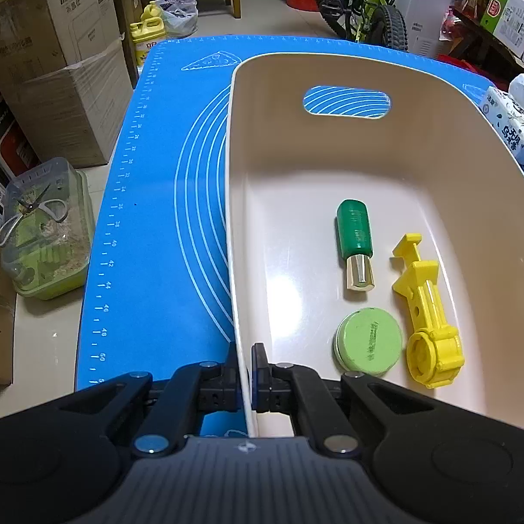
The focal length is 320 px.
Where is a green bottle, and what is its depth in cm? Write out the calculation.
Position in the image: (351, 216)
Opposite edges: (339, 247), (371, 243)
Size in pixels = √((371 − 339)² + (247 − 243)²) = 32 px
Real size ≈ 2.5 cm
Depth = focal length × real size / size in pixels = 320 × 2.5 / 32 = 25.0 cm
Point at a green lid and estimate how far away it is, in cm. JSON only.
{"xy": [368, 344], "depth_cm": 20.6}
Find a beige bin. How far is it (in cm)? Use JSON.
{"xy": [428, 167], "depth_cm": 26.9}
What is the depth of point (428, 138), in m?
0.250
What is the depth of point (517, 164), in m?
0.162
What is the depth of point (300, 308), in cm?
23.9
